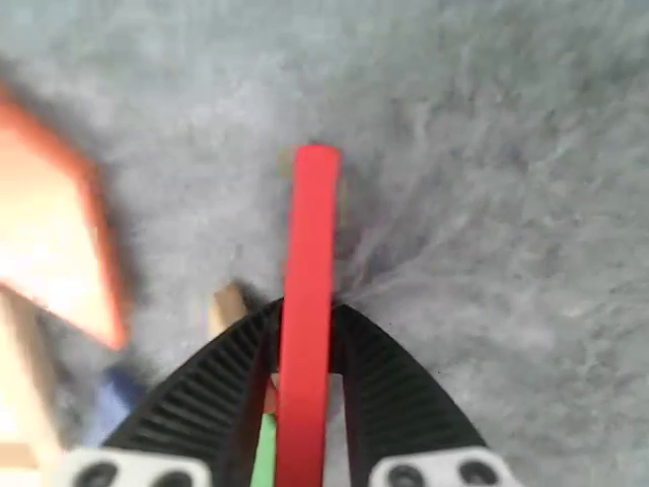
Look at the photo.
[request] How far is it from the spot at pixel (94, 242) over to the spot at pixel (216, 120)? Measure in cm.
[reply] 4.1 centimetres
[request] Distance of the spot at pixel (550, 37) from camera < 20 centimetres?
[reply] yes
[request] Roughly how much farther back than the spot at pixel (216, 120) is the spot at pixel (580, 376)? Measure in cm.
[reply] 2.9 centimetres
[request] What is the depth value of the spot at pixel (94, 242)? Measure in cm.
[reply] 10.7 centimetres
[request] What is the distance between the camera and the spot at pixel (176, 237)? Measure in cm.
[reply] 11.6 centimetres
[request] Let me know the depth of the spot at pixel (522, 228). Measure in cm.
[reply] 10.8 centimetres
[request] I'd like the distance from the camera to the spot at pixel (148, 150). Measure in cm.
[reply] 10.5 centimetres
